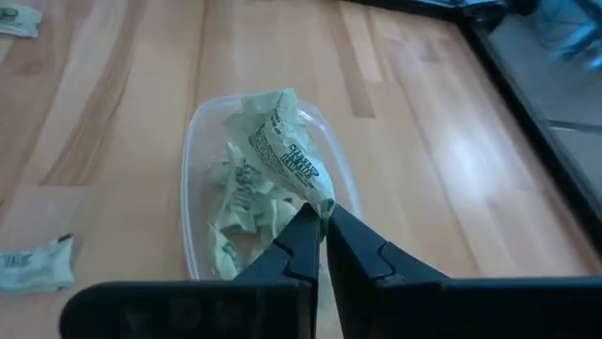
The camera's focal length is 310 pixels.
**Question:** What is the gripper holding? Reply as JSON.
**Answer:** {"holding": "pale packet with dark printing"}

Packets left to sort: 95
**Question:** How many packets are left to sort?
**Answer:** 95 packets

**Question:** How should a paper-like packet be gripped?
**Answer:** Gently, so it doesn't tear

**Question:** Tell me: the crumpled packet at (315, 193) or the tub at (202, 132), which is nearer the camera?
**Answer:** the crumpled packet

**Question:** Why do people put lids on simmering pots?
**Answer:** A lid keeps in heat and moisture, so food cooks with less energy.

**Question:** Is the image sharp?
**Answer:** No, the image is rather soft and blurry.

**Question:** I want to know how far point (562, 201) is from the camera.
**Answer:** 11.6 in

